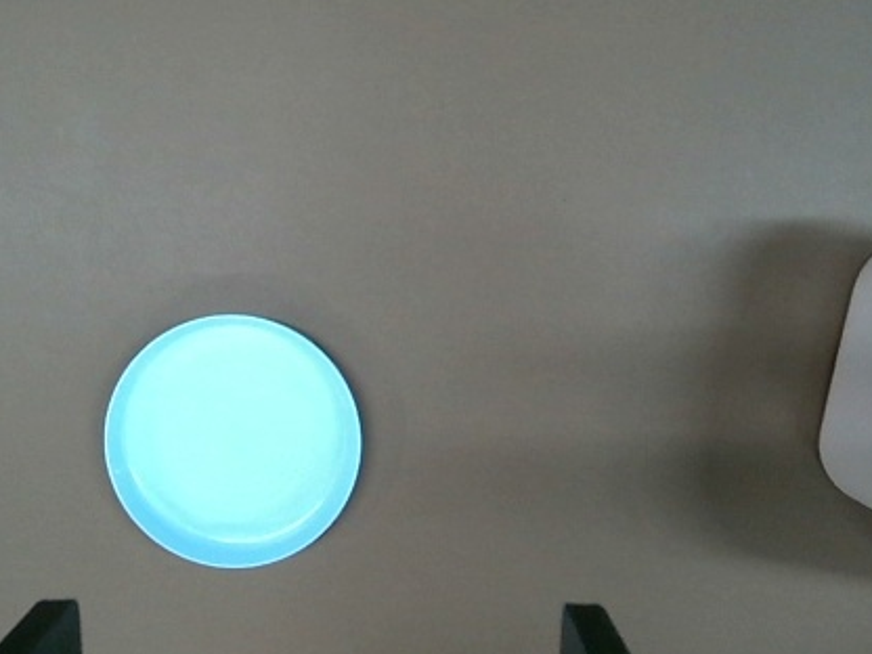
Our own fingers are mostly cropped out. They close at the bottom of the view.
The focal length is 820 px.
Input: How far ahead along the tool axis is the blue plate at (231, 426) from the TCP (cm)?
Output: ~43.5 centimetres
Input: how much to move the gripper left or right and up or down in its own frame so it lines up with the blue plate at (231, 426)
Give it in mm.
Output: left by 94 millimetres, then down by 38 millimetres
